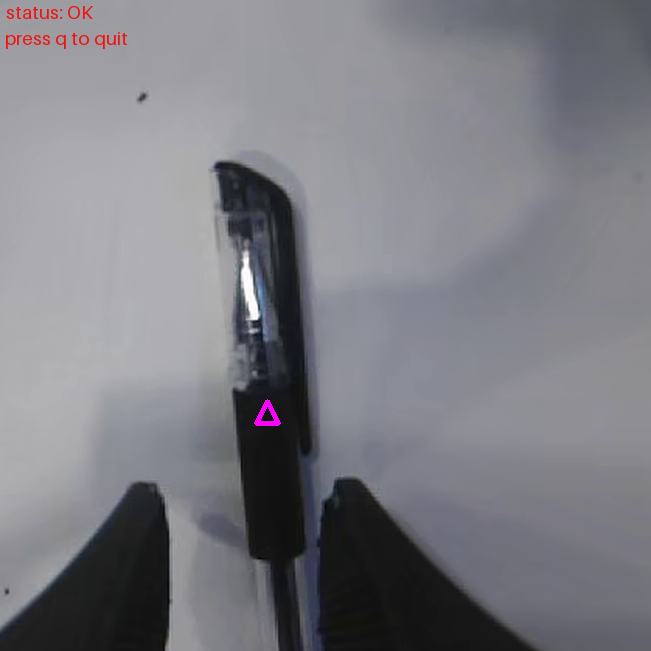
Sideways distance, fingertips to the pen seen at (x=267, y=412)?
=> right: 0.5 cm
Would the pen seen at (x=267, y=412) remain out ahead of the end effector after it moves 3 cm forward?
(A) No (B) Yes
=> (A) No
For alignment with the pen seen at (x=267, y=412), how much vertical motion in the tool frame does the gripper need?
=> up: 0.7 cm
